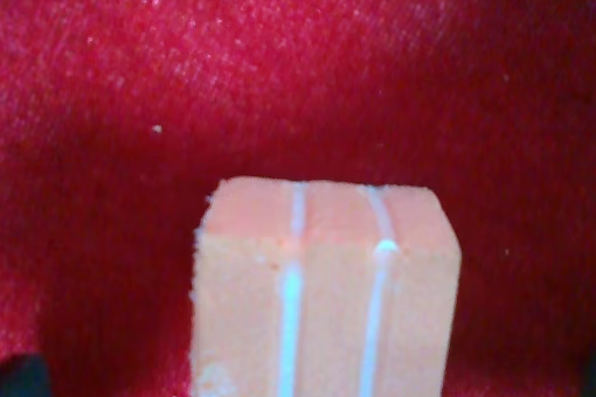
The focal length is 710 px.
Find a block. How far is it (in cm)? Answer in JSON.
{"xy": [327, 279], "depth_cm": 9.4}
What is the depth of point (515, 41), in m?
0.108
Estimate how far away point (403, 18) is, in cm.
10.8
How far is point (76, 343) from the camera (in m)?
0.129
